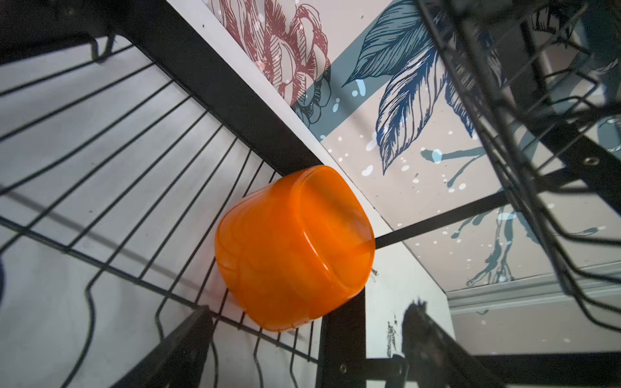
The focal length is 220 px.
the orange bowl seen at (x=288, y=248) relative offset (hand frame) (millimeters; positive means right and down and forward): -11, -1, 40
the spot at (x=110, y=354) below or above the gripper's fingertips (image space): below
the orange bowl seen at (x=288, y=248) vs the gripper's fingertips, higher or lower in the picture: higher
